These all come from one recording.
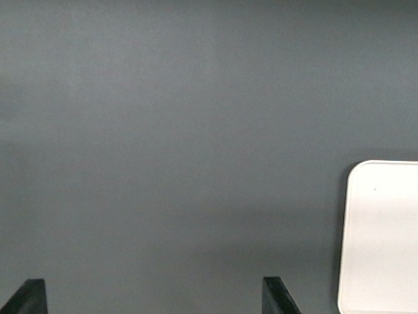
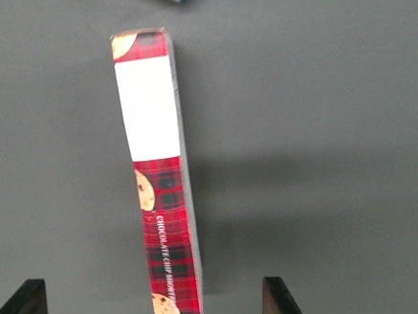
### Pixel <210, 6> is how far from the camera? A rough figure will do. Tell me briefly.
Depth: 34 centimeters.

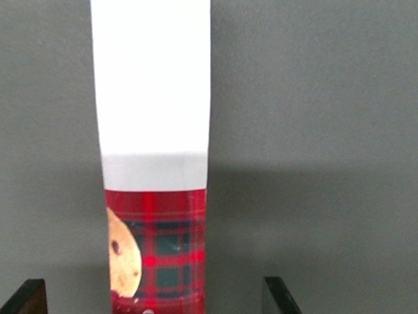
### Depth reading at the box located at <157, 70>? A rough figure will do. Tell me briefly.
I'd estimate 13 centimeters.

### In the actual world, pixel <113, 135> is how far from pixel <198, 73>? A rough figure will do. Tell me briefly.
Roughly 4 centimeters.

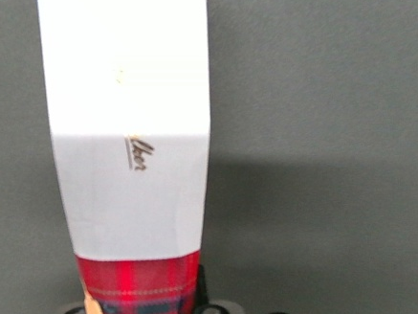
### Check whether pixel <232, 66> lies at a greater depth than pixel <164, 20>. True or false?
true

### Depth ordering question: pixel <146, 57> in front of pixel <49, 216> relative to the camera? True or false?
true

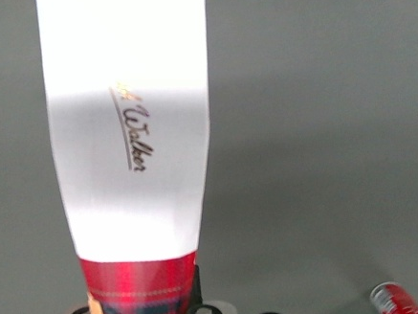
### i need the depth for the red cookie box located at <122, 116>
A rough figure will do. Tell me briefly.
The red cookie box located at <122, 116> sits about 9 centimeters away.

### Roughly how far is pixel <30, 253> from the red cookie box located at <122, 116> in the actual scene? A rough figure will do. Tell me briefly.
Estimated: 52 centimeters.

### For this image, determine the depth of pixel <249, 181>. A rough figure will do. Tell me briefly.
Depth: 54 centimeters.

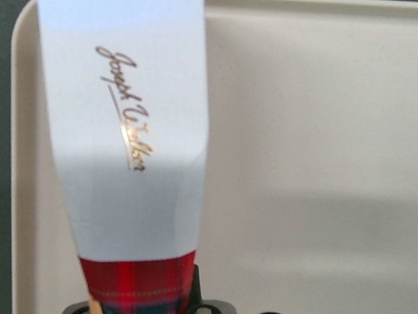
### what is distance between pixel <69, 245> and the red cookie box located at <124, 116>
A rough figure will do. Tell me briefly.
Roughly 18 centimeters.

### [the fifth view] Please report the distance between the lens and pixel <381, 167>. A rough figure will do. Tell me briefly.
Somewhere near 56 centimeters.

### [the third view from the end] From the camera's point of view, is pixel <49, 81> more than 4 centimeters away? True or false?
true

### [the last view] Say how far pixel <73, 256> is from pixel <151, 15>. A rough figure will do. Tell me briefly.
My estimate is 19 centimeters.

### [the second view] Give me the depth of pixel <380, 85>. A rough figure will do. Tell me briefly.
I'd say 36 centimeters.

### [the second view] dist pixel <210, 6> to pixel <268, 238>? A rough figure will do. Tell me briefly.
~24 centimeters

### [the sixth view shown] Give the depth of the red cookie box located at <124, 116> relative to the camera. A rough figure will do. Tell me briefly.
Maybe 8 centimeters.

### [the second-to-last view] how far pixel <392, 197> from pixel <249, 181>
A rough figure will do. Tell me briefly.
Roughly 22 centimeters.

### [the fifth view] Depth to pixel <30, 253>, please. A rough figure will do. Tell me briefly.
Roughly 53 centimeters from the viewpoint.

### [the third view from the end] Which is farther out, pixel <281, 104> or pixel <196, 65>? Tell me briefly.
Pixel <281, 104>, I'd say.

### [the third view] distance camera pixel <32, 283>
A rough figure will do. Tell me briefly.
About 13 centimeters from the camera.

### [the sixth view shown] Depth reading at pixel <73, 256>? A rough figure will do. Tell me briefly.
About 23 centimeters.

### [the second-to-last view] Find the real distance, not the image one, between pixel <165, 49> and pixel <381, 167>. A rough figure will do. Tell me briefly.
It comes to 54 centimeters.

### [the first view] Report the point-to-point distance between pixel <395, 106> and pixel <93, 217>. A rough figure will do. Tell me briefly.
Looks like 51 centimeters.

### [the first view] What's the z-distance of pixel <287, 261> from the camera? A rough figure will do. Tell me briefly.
Somewhere near 61 centimeters.

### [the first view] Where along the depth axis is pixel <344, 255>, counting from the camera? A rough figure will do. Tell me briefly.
Estimated at 62 centimeters.

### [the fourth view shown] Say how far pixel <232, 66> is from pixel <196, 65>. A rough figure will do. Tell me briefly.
It's about 9 centimeters.

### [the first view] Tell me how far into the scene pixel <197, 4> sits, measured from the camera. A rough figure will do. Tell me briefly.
The camera is 56 centimeters from pixel <197, 4>.

